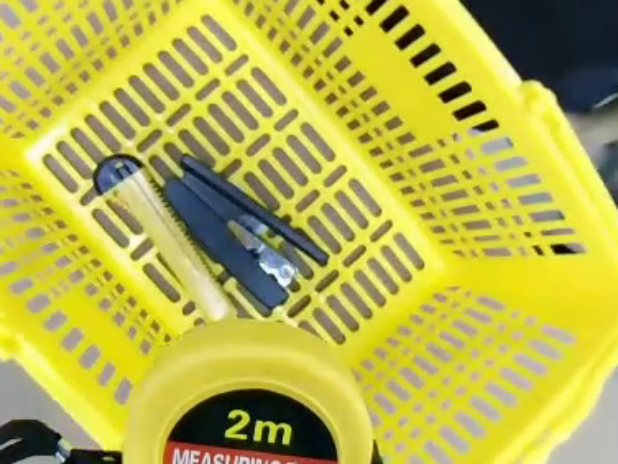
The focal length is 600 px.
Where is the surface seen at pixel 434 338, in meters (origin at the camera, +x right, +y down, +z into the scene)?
(0.085, 0.069, 0.391)

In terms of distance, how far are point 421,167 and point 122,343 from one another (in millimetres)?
217

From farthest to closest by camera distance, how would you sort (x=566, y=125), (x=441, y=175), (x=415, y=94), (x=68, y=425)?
(x=68, y=425) → (x=441, y=175) → (x=415, y=94) → (x=566, y=125)

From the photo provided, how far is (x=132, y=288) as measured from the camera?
0.40 meters

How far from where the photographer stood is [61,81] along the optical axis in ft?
1.16

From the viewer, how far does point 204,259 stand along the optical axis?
42.1cm

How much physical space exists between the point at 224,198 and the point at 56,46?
15.0 cm

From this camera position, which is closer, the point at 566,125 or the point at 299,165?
the point at 566,125

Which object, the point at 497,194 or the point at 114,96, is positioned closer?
the point at 497,194

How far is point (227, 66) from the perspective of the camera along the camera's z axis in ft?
1.37

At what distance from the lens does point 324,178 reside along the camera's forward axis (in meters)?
0.43

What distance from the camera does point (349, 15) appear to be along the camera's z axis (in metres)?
0.32

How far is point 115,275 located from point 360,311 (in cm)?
18.0

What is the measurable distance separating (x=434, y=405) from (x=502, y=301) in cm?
8.4

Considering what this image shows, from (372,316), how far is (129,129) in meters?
0.23

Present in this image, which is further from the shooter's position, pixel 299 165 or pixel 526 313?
pixel 299 165

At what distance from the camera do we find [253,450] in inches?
4.51

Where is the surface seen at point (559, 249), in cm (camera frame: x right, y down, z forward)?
(14.6, 0.7, 32.9)

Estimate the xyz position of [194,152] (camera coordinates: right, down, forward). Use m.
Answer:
(-0.080, -0.057, 0.417)

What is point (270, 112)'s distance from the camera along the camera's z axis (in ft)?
1.41

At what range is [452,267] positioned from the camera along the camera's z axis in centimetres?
44.0

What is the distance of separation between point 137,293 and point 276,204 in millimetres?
118

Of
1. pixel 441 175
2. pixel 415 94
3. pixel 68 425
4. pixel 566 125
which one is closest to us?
pixel 566 125
